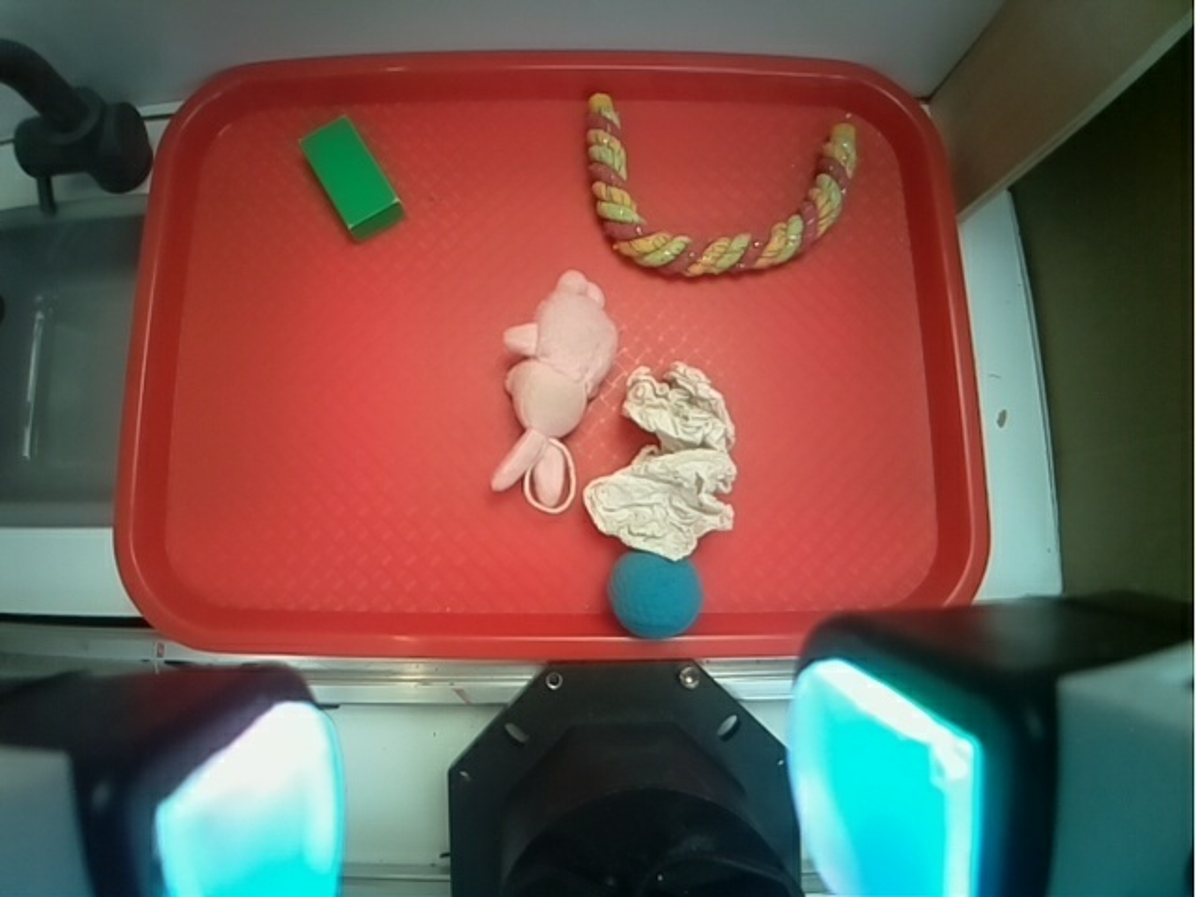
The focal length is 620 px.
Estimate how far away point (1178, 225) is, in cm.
21.9
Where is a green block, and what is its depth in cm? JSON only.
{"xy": [352, 178], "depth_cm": 29.7}
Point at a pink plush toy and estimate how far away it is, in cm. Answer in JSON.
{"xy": [555, 372], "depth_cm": 26.7}
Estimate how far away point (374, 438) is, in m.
0.291
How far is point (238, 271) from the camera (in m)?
0.302
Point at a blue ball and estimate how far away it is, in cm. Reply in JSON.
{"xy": [654, 597], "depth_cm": 25.5}
